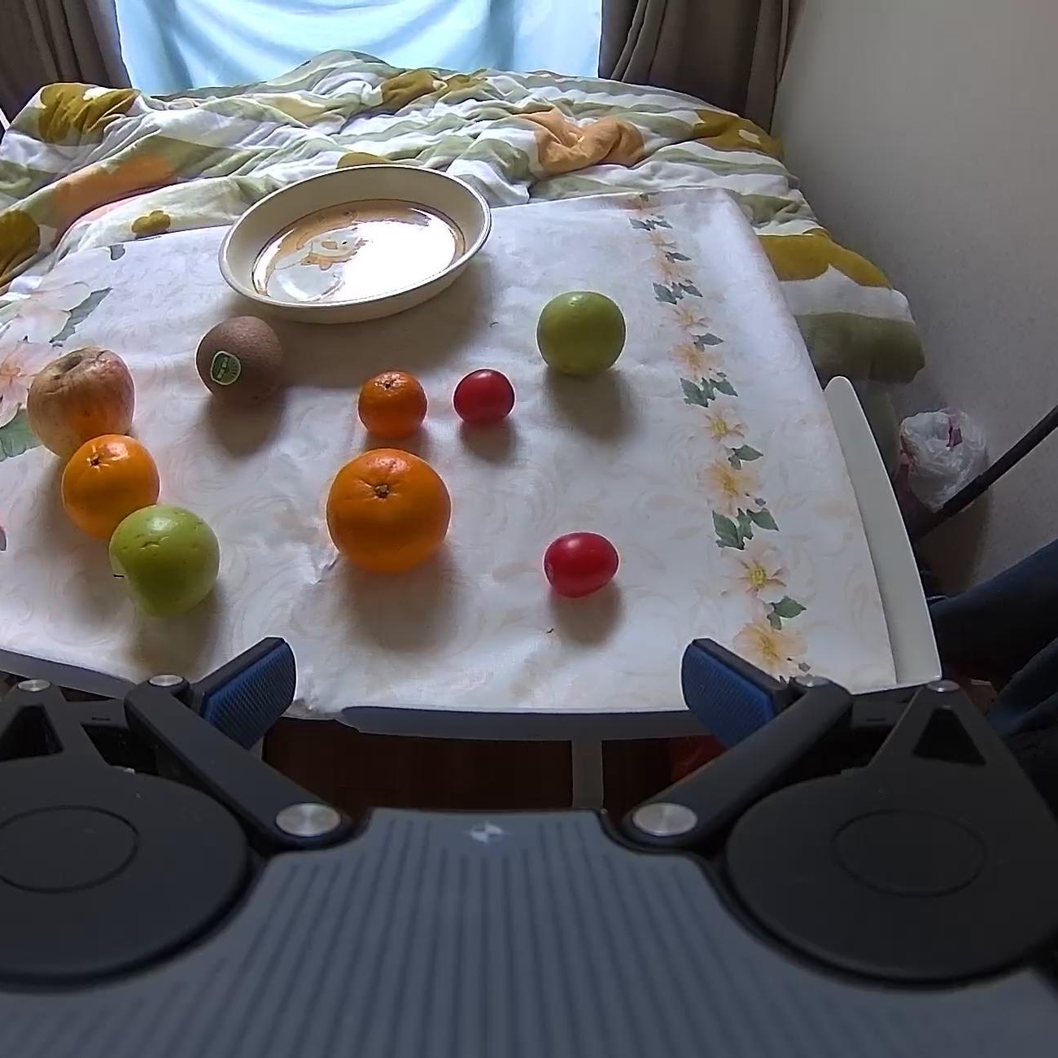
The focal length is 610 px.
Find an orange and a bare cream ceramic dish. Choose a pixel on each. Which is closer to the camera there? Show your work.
Orange: at (387, 504), depth ~ 26.0 cm
Bare cream ceramic dish: at (351, 244), depth ~ 42.8 cm
Depths: 26.0 < 42.8
Closer: orange
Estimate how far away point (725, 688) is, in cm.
10.8
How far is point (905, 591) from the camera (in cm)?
24.7
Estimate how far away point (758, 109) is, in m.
1.141
